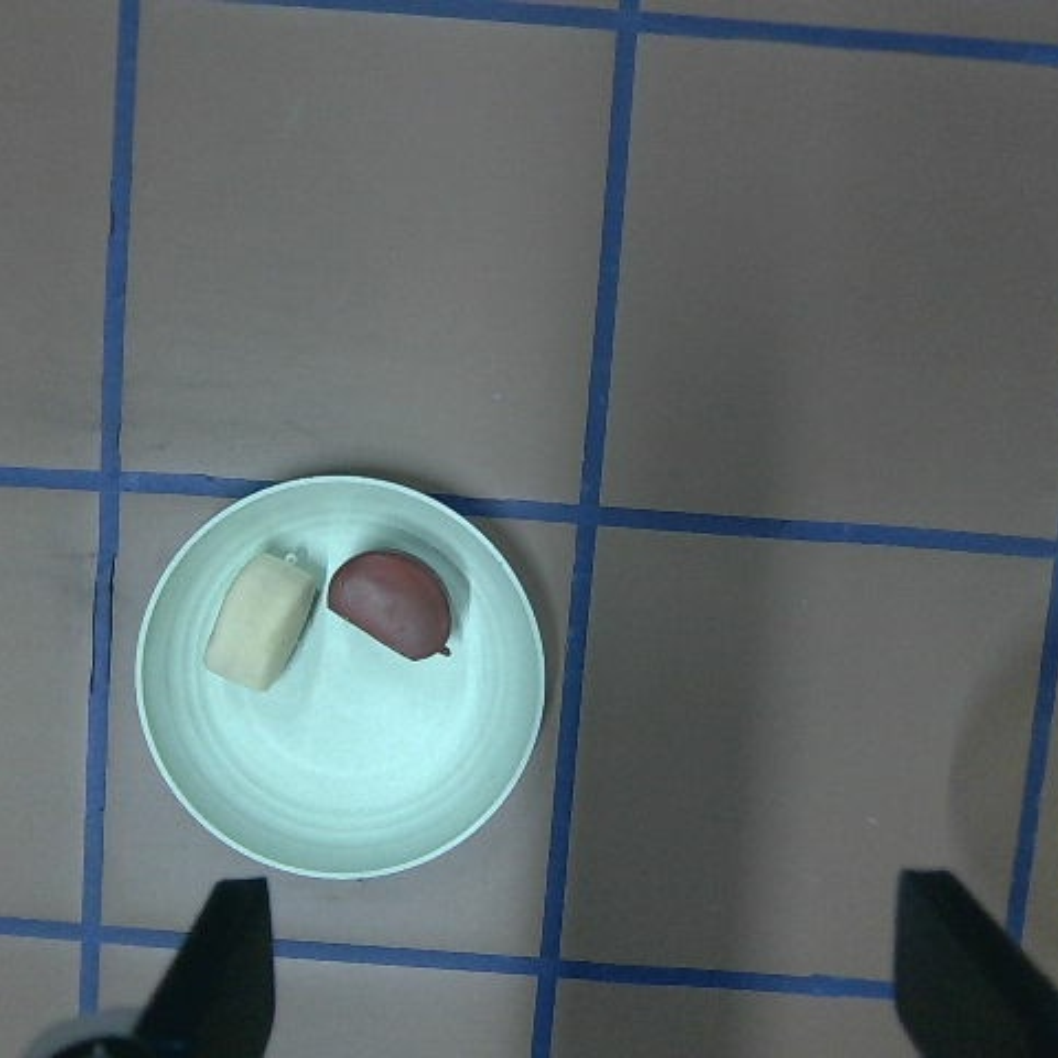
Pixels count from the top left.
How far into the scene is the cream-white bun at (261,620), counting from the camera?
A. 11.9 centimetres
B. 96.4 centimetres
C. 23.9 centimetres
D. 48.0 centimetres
D
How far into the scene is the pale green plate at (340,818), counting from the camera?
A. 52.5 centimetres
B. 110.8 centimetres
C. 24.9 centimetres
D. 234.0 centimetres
A
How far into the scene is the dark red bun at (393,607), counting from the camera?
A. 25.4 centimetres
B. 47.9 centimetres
B
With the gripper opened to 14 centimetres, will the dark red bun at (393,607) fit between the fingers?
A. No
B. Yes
B
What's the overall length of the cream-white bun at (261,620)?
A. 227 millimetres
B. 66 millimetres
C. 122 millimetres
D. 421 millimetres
B
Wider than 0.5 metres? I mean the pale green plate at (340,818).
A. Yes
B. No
B
